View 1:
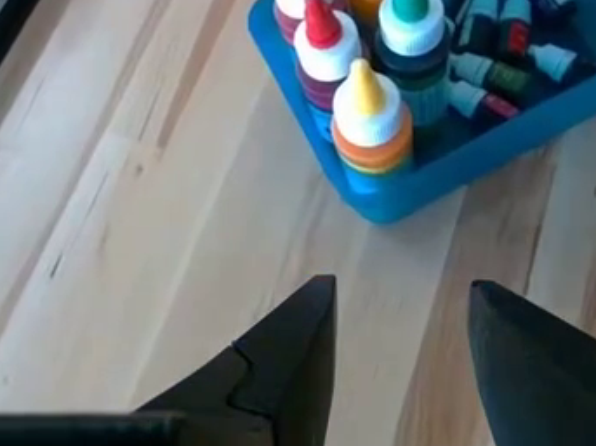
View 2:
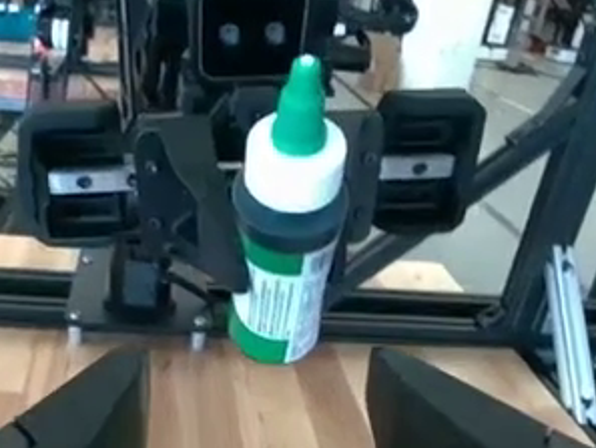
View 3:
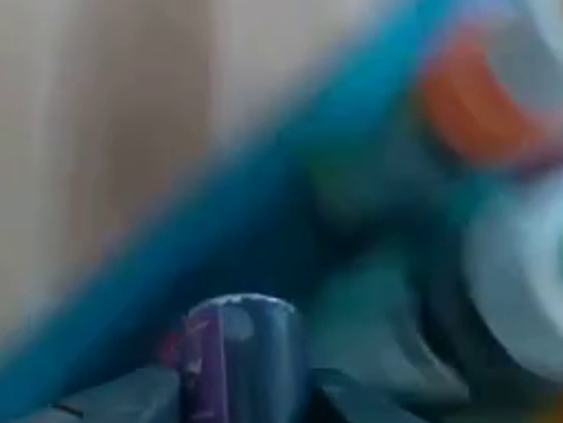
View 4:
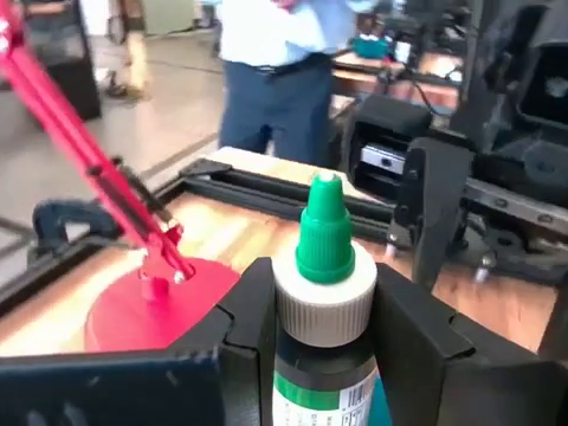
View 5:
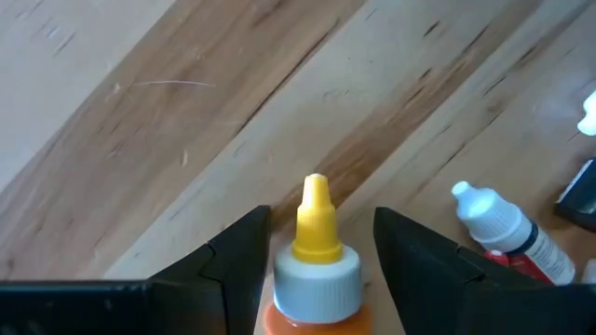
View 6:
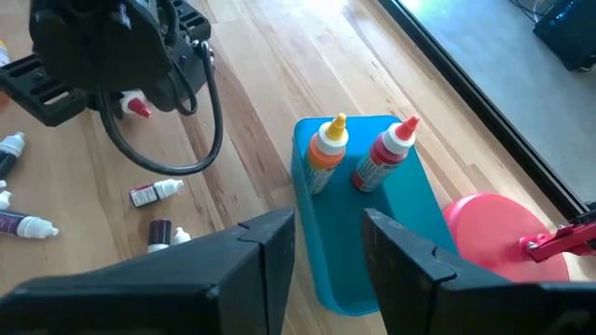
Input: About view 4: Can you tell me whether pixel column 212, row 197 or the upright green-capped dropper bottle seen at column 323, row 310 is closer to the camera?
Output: The upright green-capped dropper bottle seen at column 323, row 310.
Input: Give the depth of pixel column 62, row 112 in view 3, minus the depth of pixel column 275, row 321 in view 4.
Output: 129 millimetres.
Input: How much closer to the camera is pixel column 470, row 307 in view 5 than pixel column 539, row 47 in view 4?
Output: 84 millimetres.
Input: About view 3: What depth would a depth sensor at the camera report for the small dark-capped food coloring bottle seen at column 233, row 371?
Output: About 95 millimetres.
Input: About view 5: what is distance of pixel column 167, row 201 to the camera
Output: About 106 millimetres.
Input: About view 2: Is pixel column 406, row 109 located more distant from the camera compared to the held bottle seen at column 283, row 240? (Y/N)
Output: Y.
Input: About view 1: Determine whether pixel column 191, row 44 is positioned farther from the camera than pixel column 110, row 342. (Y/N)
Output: Y.
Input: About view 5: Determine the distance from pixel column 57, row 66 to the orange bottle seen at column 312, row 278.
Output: About 105 millimetres.
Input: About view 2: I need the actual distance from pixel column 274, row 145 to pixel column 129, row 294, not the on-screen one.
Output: About 418 millimetres.
